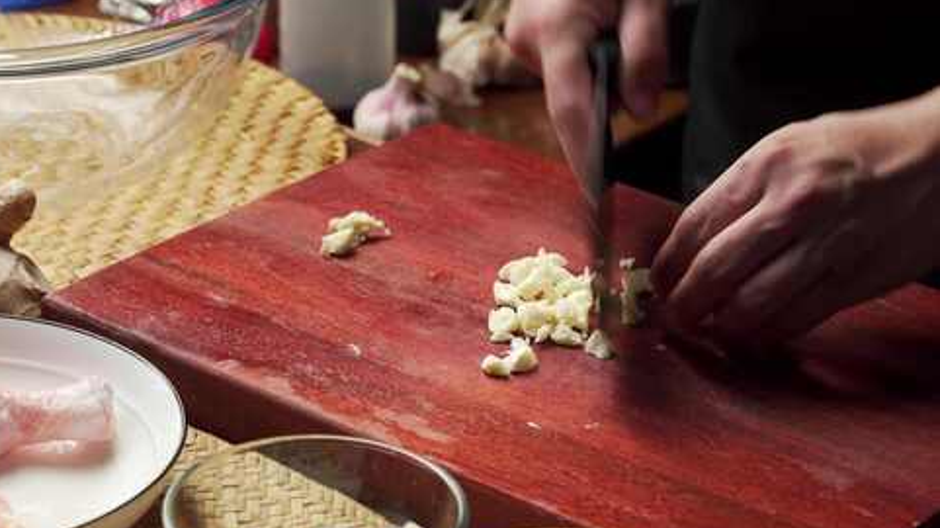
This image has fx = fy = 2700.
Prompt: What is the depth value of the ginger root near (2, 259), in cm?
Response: 159.1 cm

